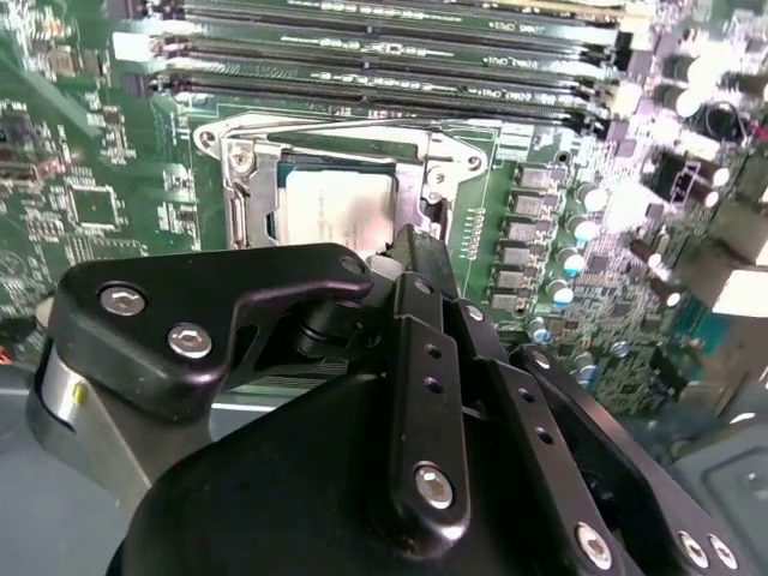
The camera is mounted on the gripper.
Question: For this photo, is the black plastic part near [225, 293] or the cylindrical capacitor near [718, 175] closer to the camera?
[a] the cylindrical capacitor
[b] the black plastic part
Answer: b

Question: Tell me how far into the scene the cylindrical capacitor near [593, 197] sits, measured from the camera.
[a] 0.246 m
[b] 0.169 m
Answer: b

